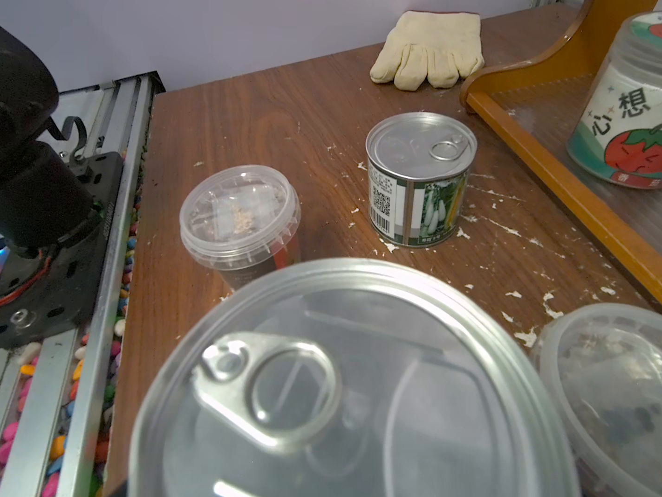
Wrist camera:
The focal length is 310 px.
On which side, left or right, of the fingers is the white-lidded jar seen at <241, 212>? Left
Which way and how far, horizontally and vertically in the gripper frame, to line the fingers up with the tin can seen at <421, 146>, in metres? 0.050 m to the right and 0.045 m up
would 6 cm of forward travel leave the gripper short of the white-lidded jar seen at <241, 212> Yes
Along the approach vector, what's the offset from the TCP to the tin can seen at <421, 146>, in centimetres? 15.4 cm
